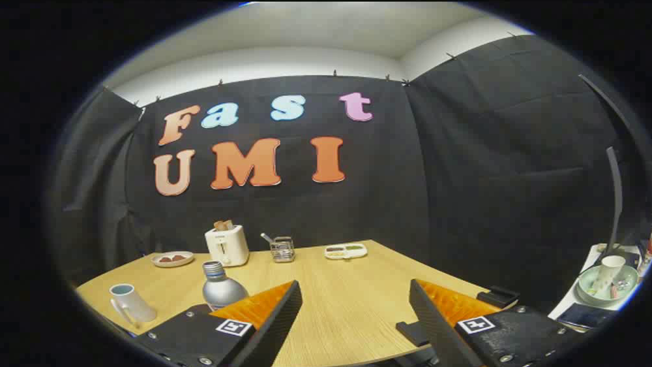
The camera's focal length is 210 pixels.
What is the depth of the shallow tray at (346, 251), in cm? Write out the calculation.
Physical span ≈ 18.4 cm
Opposite edges: (323, 251), (367, 251)
Span in the image = 367 - 323 = 44 px
Distance from the camera = focal length · physical span / span in the image = 210 · 18.4 / 44 = 87.8 cm
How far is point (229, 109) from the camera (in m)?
0.93
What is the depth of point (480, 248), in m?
0.88
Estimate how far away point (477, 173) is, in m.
0.87
